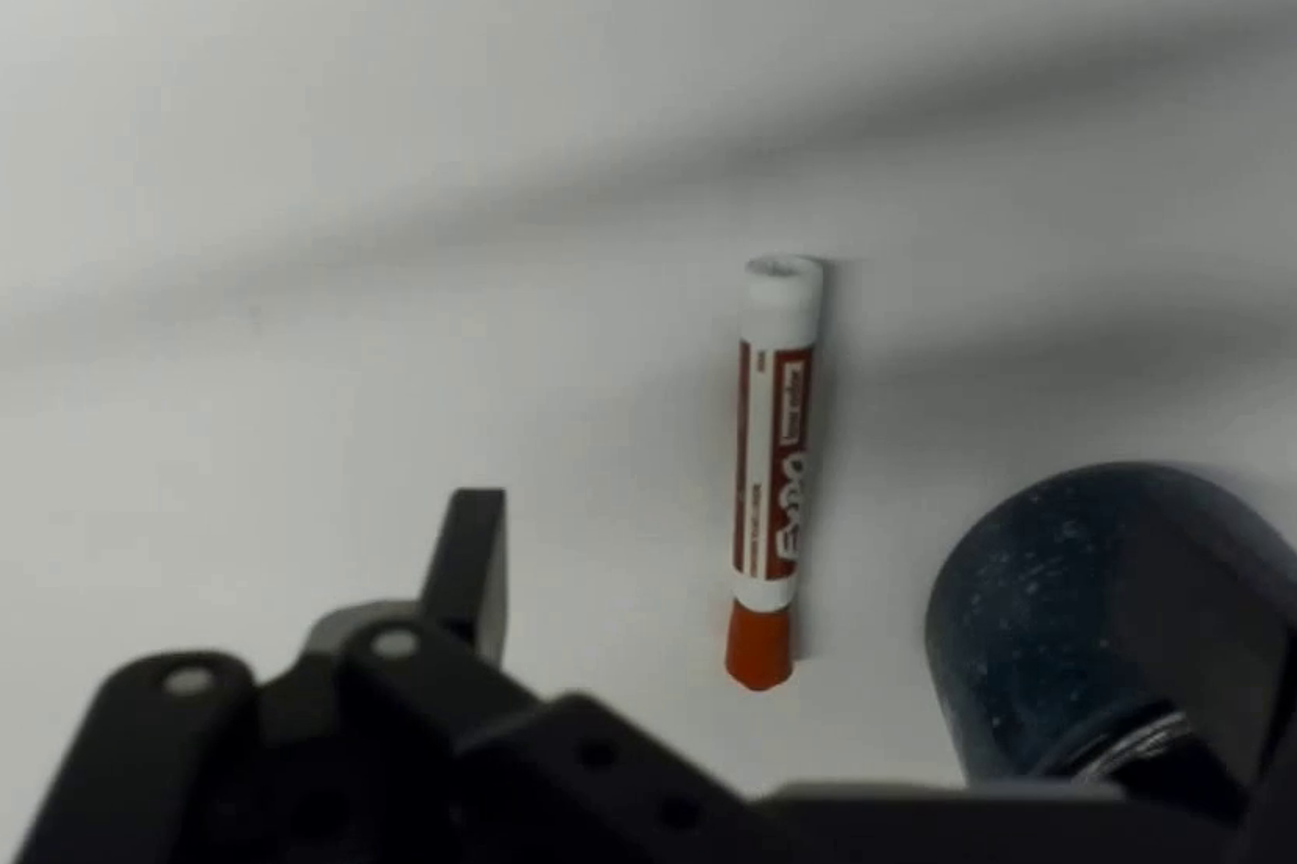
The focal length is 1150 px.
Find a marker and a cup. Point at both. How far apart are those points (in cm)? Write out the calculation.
Marker: at (775, 462), depth ≈ 28.3 cm
Cup: at (1041, 603), depth ≈ 25.8 cm
Gap across the image ≈ 6.3 cm
Depth gap = 28.3 - 25.8 = 2.5 cm
Distance = √(gap across the image² + depth gap²) = √(6.3² + 2.5²) = 6.8 cm
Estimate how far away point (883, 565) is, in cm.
30.8
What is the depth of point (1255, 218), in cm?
26.4
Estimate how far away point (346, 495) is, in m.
0.306
